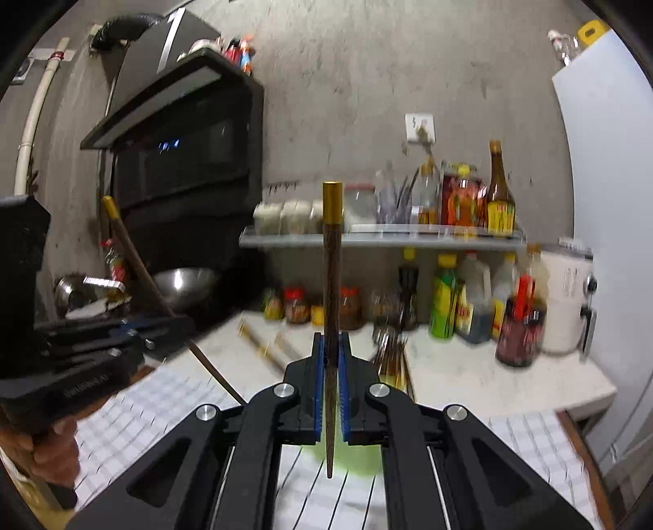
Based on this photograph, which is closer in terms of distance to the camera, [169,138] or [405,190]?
[405,190]

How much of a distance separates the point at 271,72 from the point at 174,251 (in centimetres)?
81.5

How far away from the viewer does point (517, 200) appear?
1.934 feet

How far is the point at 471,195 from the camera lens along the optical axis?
1.783 ft

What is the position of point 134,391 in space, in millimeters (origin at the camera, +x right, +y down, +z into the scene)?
(-440, 254, 395)

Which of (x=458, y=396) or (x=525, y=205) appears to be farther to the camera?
(x=525, y=205)

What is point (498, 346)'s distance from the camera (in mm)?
521

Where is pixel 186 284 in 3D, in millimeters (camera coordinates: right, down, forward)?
(-559, 22, 865)

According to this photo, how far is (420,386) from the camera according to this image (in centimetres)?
47.0

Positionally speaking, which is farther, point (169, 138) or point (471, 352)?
point (169, 138)

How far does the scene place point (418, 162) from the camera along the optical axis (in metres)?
0.649

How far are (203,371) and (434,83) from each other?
1055 mm

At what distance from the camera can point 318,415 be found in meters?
0.072

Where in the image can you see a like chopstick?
[332,285]

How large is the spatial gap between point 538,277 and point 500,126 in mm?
492

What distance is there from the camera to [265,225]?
2.316ft

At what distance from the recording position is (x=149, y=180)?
84.3cm

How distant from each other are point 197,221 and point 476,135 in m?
1.008
